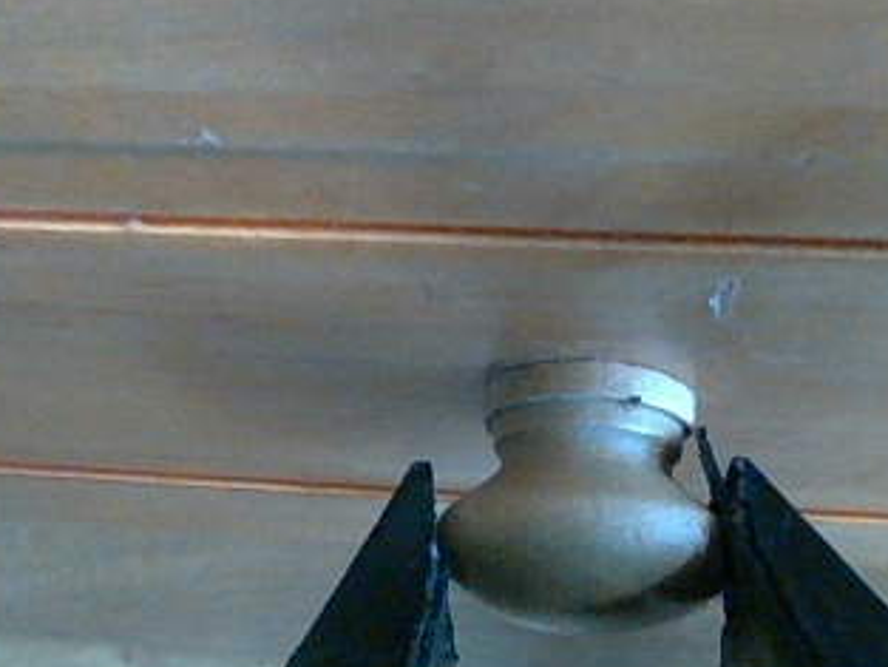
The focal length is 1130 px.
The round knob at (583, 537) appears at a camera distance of 0.08 m.
